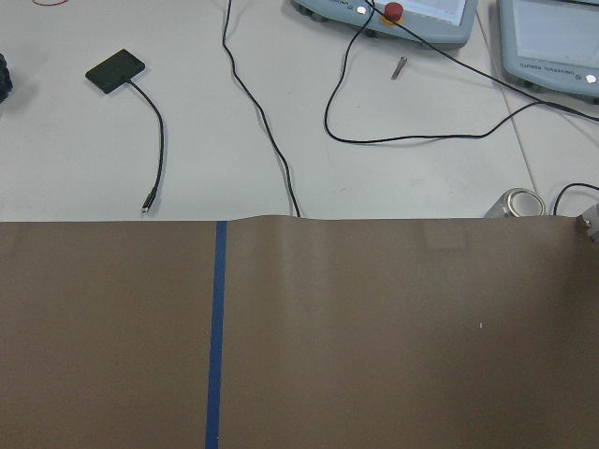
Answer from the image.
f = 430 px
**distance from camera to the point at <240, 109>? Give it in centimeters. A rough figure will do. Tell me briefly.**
The point at <240, 109> lies at roughly 63 cm from the camera.

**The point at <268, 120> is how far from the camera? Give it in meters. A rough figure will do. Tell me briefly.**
Measured from the camera, the point at <268, 120> is 0.63 m away.

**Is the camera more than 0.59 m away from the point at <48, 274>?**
No.

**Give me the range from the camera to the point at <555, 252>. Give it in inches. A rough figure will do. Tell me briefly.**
From the lens, the point at <555, 252> is about 17 in away.

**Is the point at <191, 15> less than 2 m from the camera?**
Yes.

